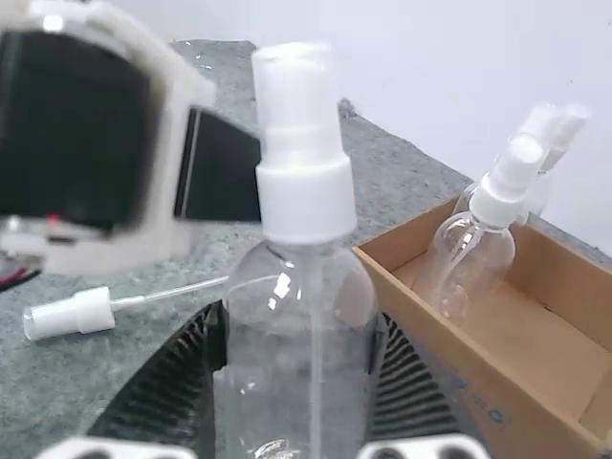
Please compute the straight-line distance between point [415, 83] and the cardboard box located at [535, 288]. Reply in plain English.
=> A straight line from point [415, 83] to the cardboard box located at [535, 288] would be 29.0cm long.
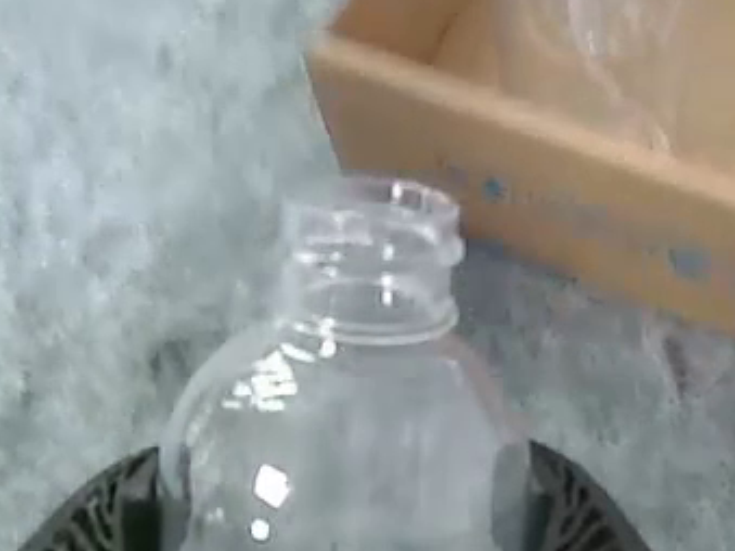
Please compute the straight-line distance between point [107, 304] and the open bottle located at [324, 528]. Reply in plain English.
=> A straight line from point [107, 304] to the open bottle located at [324, 528] would be 17.0cm long.
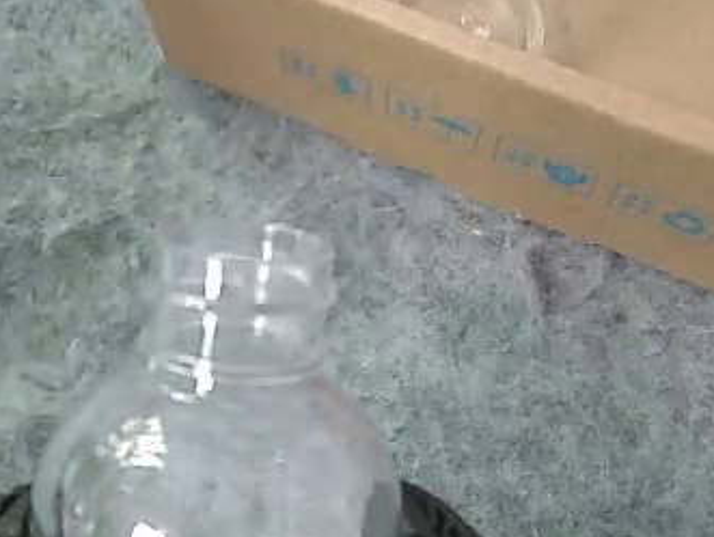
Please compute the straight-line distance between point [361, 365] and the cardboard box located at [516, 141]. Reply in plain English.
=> A straight line from point [361, 365] to the cardboard box located at [516, 141] would be 5.9cm long.
